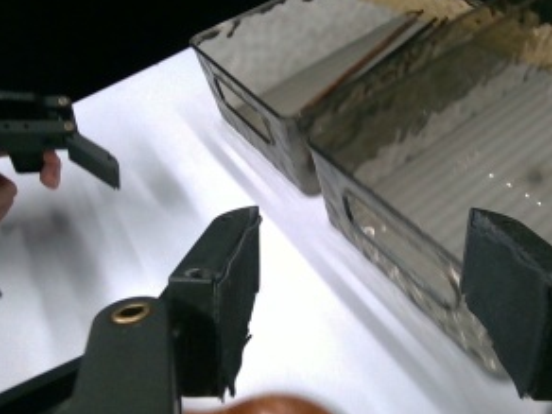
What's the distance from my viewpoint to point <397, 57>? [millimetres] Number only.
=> 270
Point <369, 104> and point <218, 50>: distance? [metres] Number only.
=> 0.177
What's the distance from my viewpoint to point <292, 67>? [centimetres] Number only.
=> 41.4
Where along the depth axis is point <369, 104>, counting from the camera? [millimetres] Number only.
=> 247
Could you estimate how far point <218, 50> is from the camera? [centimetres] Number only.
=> 36.7
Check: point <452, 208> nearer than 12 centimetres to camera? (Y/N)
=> N
